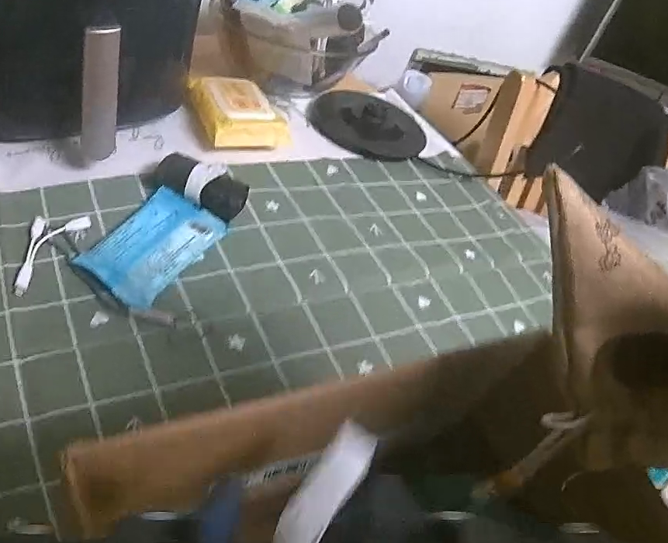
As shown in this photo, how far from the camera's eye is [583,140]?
0.787 meters

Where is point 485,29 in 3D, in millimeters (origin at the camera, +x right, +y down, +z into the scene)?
(328, -532, 1148)

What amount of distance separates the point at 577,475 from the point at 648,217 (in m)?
0.627

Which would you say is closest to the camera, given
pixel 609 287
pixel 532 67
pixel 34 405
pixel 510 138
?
pixel 609 287

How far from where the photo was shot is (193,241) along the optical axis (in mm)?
486

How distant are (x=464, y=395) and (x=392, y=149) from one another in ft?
1.450

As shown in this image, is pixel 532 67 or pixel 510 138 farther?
pixel 532 67

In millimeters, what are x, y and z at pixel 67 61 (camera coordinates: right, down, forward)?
(-245, -206, 477)

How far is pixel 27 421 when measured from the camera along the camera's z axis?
34.1cm

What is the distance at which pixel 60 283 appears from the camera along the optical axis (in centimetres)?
42.9

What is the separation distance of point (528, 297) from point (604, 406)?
408 millimetres

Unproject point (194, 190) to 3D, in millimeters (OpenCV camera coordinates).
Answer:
(-127, -76, 517)

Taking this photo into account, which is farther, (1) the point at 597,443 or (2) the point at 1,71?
(2) the point at 1,71

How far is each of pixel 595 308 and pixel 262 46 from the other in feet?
1.809

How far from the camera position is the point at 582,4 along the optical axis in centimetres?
117.4

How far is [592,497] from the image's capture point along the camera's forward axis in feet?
0.937

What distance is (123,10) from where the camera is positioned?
47.4 centimetres

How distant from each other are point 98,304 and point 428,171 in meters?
0.444

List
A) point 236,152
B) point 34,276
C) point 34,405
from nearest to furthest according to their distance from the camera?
1. point 34,405
2. point 34,276
3. point 236,152

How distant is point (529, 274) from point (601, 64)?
0.884m

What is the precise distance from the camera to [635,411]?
0.208 metres

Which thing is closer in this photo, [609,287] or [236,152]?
[609,287]

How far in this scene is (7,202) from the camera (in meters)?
0.473
